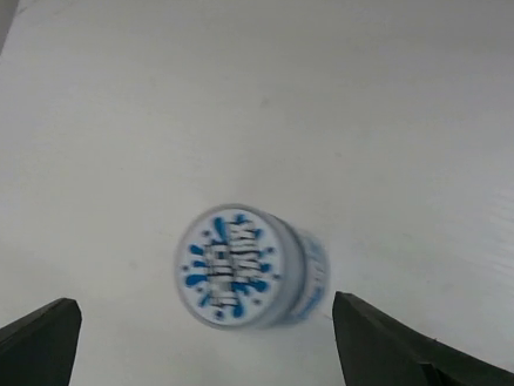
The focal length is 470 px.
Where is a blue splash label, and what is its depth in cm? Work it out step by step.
Pixel: (231, 251)
Opposite edges: (230, 209), (230, 325)
Apparent size = 325 - 209 = 116 px
Actual size ≈ 5.8 cm
Distance from the camera = focal length * actual size / apparent size = 470 * 5.8 / 116 = 23.5 cm
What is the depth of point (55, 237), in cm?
39.0
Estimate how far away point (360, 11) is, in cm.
29.0
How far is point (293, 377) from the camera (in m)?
0.28
